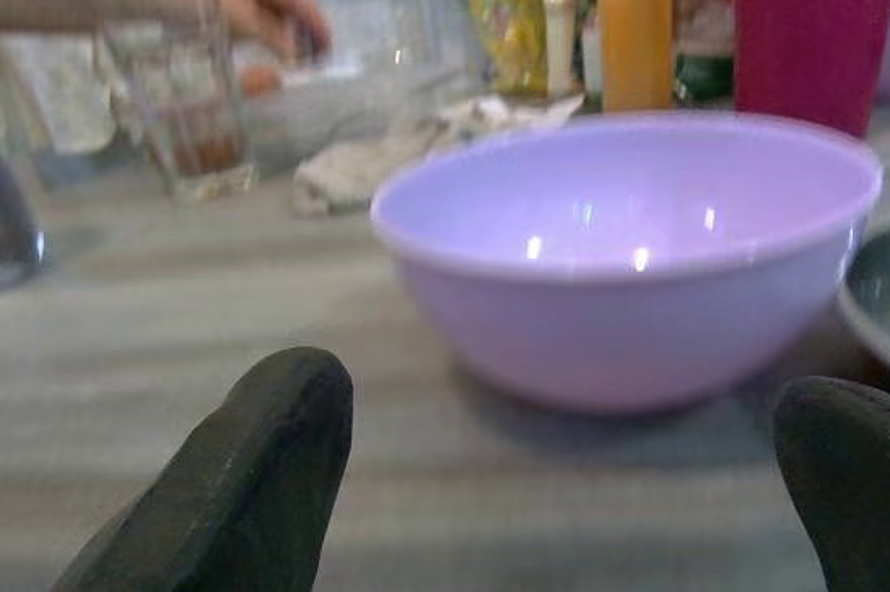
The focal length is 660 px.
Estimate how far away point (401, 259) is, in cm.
16.1
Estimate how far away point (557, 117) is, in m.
0.51
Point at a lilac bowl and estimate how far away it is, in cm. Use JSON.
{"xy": [580, 293], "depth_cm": 13.5}
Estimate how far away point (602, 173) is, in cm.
24.4
